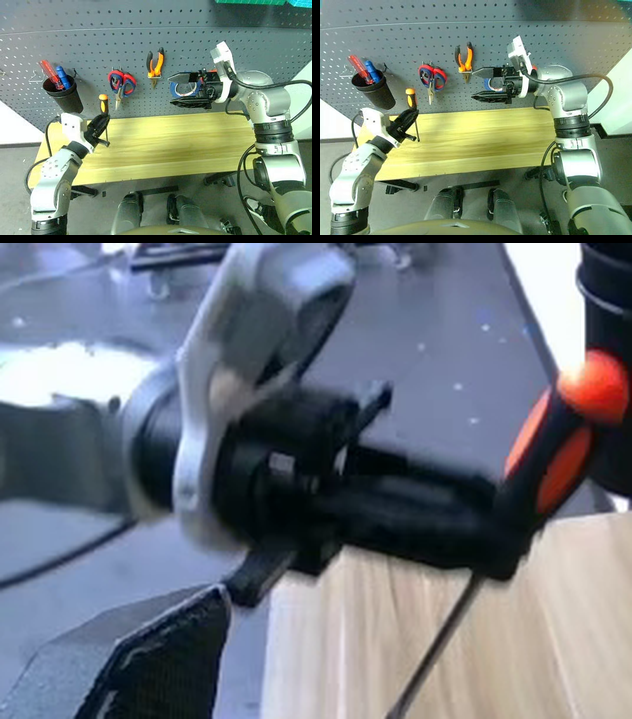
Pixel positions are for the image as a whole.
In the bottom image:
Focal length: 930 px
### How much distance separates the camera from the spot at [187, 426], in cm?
32.8 centimeters.

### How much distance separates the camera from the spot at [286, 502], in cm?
33.1 centimeters.

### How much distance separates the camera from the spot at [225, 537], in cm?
34.2 centimeters.

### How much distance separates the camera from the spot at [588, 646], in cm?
56.5 centimeters.

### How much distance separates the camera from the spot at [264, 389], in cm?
33.8 centimeters.

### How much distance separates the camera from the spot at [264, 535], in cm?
33.6 centimeters.

